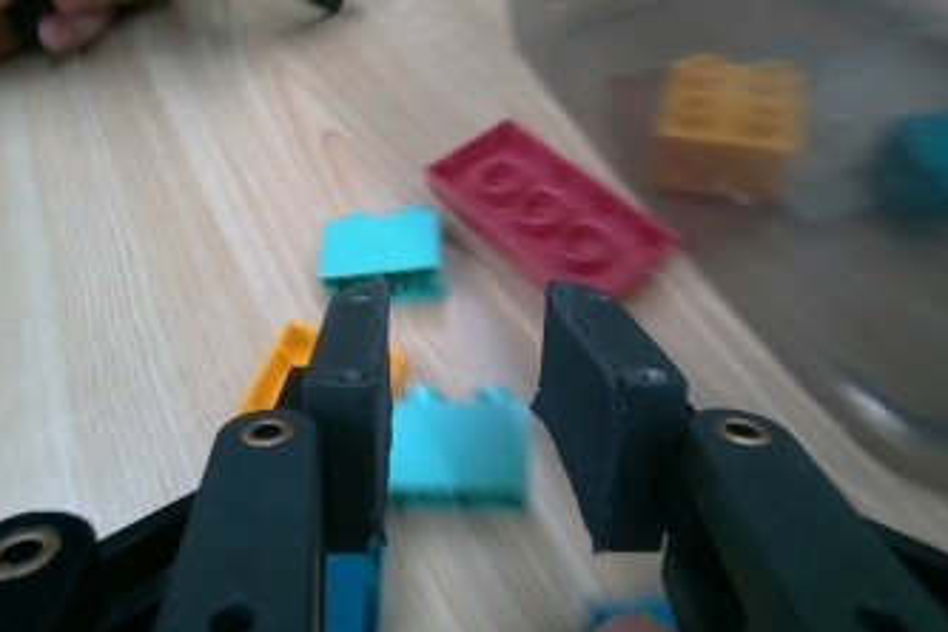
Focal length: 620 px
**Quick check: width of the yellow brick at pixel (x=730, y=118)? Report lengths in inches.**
1.3 inches

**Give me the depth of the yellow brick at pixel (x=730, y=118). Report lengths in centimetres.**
15.4 centimetres

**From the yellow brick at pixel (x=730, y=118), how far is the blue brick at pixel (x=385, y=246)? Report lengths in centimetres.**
9.2 centimetres

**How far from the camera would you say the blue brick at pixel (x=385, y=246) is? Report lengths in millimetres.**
160 millimetres

